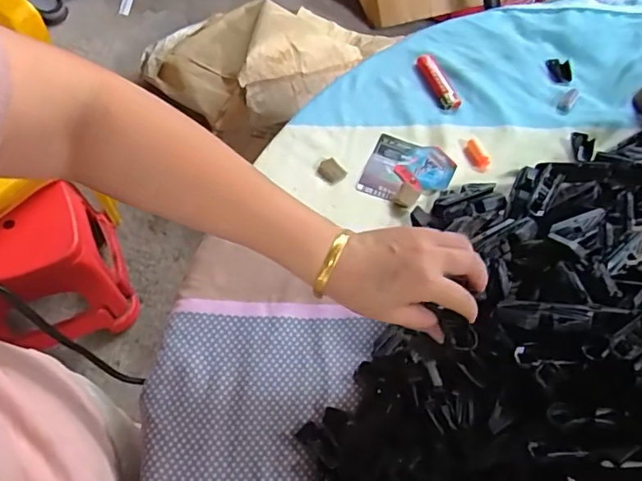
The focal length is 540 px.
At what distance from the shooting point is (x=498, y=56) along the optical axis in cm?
70.7

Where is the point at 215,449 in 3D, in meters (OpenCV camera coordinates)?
(-0.084, 0.167, 0.429)

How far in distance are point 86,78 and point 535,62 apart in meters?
0.585

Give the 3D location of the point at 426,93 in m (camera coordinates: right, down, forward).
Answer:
(0.125, -0.175, 0.641)

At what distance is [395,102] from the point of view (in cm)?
63.2

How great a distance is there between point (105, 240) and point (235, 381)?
0.963 metres

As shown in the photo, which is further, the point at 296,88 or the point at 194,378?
the point at 296,88

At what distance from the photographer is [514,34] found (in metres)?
0.717

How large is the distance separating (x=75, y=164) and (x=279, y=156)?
27.6 centimetres

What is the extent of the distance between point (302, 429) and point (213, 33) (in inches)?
55.59

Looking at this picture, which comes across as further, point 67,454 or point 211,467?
point 211,467

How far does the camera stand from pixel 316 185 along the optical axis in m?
0.568

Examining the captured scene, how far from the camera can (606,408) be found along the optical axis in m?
0.407

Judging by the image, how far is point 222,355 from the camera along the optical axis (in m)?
0.464

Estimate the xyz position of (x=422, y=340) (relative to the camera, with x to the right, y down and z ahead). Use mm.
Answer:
(90, 89, 479)

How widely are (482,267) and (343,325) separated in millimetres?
141

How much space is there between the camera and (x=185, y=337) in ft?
1.532

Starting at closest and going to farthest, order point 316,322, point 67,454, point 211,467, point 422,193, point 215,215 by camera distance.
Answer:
point 67,454 → point 215,215 → point 211,467 → point 316,322 → point 422,193

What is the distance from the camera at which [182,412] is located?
1.446 ft

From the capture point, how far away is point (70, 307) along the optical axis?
1.300 m

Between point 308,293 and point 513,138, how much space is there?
31.6 centimetres

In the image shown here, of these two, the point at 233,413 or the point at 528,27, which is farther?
the point at 528,27

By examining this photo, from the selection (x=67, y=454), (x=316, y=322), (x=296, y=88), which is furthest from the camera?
(x=296, y=88)
